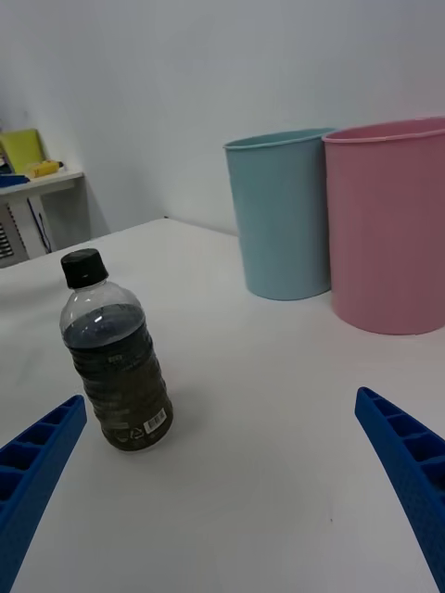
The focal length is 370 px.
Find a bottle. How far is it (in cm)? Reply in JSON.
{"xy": [114, 354], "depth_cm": 28.5}
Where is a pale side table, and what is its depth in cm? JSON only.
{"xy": [38, 186], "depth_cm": 157.7}
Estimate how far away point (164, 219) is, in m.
1.095
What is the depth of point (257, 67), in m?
0.623
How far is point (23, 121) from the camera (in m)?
2.190
